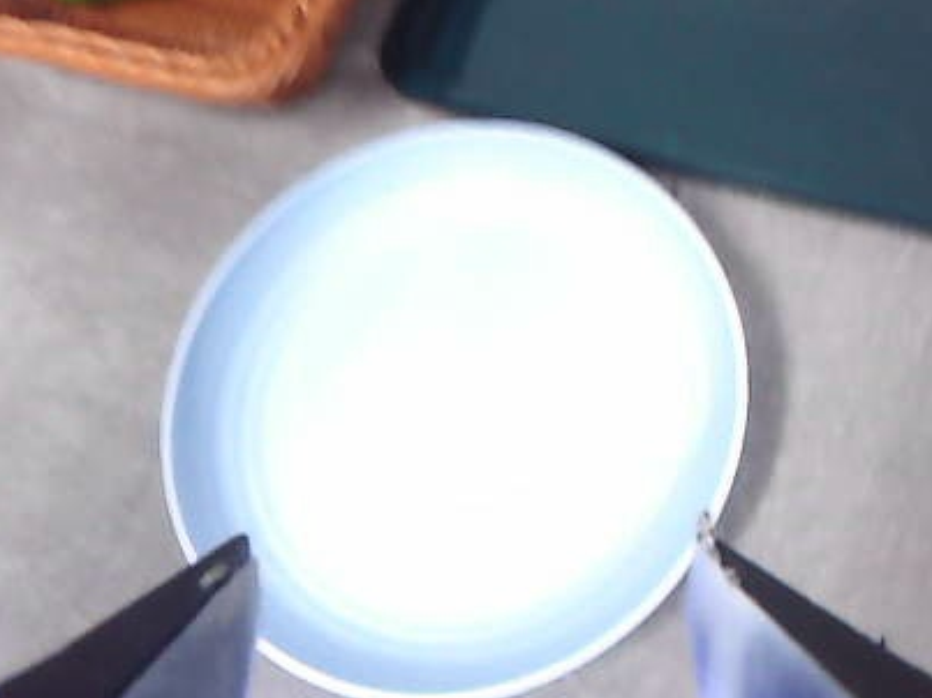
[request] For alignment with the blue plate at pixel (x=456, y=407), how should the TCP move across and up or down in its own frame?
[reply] left by 5 millimetres; down by 75 millimetres
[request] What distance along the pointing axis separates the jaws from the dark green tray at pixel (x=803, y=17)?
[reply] 280 millimetres
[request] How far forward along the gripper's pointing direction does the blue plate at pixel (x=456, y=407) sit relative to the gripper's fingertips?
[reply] 219 millimetres
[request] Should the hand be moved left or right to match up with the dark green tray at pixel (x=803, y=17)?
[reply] right
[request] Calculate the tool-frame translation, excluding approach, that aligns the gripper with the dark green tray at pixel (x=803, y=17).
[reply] right by 119 millimetres; up by 52 millimetres
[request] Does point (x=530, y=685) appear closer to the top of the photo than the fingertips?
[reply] no
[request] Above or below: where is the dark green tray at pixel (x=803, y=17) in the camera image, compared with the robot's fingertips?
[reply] above
